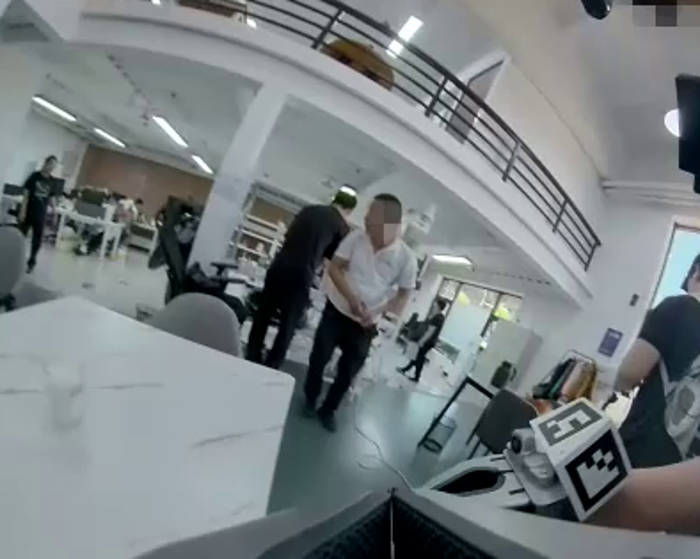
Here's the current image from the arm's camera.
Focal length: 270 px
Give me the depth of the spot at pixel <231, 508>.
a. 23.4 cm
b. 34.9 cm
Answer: a
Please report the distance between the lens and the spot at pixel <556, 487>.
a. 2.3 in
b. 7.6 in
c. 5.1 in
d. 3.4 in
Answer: c
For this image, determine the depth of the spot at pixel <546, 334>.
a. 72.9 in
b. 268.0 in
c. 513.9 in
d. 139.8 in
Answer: d
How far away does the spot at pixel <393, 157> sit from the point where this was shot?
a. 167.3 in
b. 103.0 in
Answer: b
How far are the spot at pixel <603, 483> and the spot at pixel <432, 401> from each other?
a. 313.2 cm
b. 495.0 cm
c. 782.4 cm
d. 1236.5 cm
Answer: a
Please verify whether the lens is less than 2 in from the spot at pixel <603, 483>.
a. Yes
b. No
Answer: b
